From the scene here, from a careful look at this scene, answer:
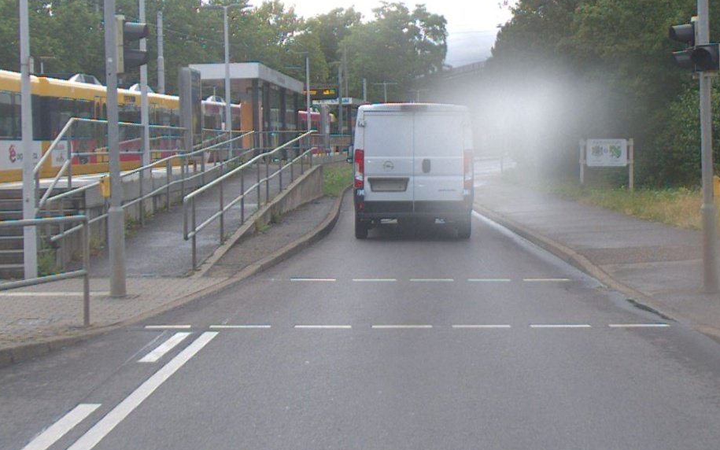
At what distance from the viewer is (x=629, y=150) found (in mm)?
31440

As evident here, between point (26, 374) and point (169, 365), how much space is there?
93 centimetres

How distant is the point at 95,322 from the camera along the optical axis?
1080 cm

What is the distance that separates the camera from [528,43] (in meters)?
42.9

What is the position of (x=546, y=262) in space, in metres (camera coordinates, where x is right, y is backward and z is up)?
(2.43, -16.53, -0.46)

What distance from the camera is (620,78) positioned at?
106 ft

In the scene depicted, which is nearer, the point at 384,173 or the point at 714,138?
the point at 384,173

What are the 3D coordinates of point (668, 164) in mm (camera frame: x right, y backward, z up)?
(7816, -31784, 1452)

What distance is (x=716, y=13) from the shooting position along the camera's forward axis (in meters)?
34.0

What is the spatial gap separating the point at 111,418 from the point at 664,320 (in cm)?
548

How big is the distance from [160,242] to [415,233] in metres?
5.37

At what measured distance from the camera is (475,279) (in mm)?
14529

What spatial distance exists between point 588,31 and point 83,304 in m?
23.9

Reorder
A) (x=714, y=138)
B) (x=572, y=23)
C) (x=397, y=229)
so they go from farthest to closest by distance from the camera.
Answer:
(x=572, y=23), (x=714, y=138), (x=397, y=229)

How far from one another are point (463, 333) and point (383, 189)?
1054cm

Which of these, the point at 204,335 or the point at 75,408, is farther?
the point at 204,335

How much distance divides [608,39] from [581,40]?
2611mm

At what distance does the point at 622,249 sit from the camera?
16.7m

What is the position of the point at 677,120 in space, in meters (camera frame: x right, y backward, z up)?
(7.85, -30.99, 2.45)

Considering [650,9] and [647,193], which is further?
[650,9]

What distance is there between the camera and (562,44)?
35.3 m

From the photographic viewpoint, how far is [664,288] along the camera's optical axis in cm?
1318

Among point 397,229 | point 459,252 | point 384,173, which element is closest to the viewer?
point 459,252
